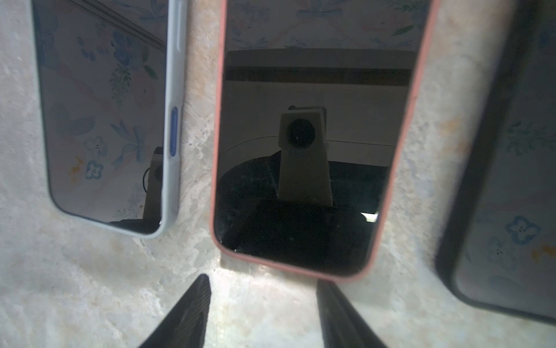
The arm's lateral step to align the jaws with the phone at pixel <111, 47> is 6 cm left.
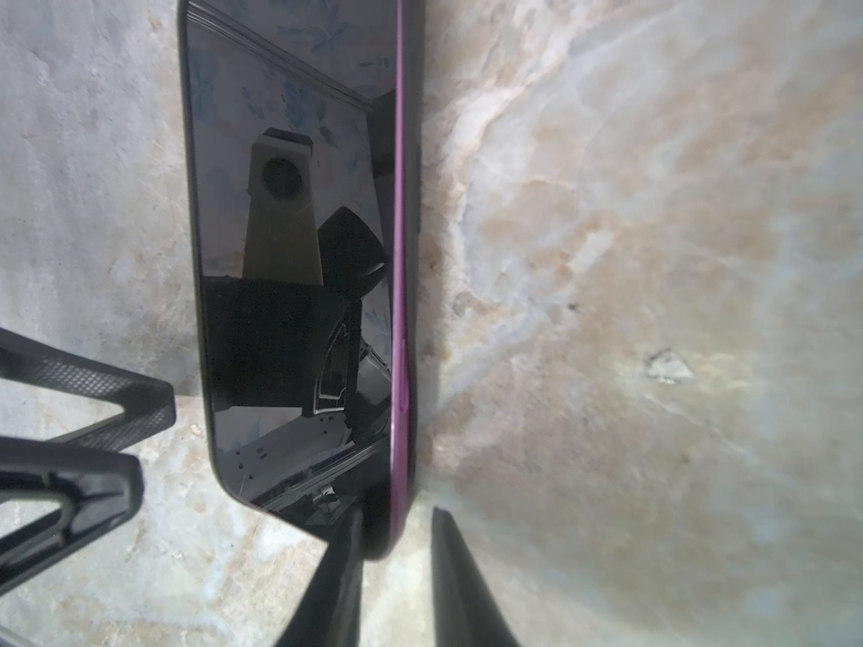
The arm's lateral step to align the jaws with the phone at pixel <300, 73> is 2 cm left.
